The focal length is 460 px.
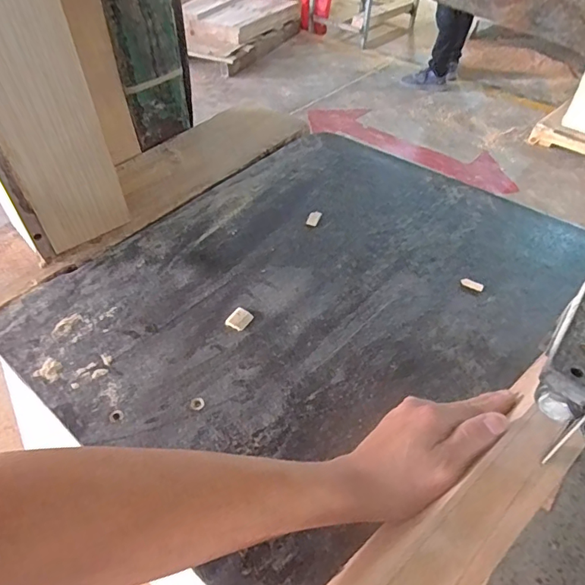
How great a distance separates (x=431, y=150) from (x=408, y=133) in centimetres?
18.1

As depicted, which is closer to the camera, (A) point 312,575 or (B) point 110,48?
(A) point 312,575

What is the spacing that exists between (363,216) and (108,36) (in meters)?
0.39

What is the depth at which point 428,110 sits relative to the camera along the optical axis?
2426 mm

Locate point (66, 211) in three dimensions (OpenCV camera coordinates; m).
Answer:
(-0.255, -0.092, 0.522)

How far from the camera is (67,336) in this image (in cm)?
45.4

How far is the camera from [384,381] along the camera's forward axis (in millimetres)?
415

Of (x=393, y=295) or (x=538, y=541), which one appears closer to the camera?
(x=538, y=541)

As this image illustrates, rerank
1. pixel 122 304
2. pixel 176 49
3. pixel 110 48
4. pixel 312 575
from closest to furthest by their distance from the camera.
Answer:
1. pixel 312 575
2. pixel 122 304
3. pixel 110 48
4. pixel 176 49

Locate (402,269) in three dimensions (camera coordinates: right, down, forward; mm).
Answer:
(123, -25, 513)

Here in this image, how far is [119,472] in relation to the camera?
0.25 m

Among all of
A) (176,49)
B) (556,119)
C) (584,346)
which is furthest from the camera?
(556,119)

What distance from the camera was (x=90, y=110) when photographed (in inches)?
19.51

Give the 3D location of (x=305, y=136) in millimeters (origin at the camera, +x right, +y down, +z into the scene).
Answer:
(20, -246, 728)

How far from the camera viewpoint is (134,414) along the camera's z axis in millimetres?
395

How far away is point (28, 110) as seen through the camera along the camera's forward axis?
463 mm

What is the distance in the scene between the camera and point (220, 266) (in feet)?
1.71

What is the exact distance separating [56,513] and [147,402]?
0.18 m

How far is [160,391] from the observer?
40.9 centimetres

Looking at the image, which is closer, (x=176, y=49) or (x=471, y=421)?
(x=471, y=421)

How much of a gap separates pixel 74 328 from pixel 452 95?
8.505 feet

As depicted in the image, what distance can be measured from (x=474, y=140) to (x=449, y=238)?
1990 millimetres

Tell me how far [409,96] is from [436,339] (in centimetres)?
242.9
